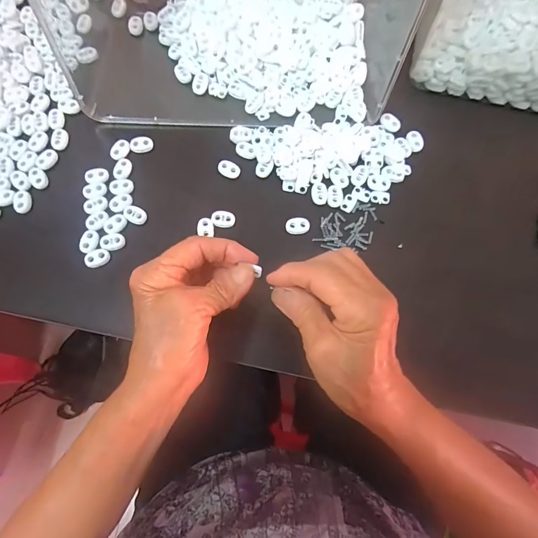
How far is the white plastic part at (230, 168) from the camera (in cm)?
34.4
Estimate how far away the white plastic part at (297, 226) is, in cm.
33.4
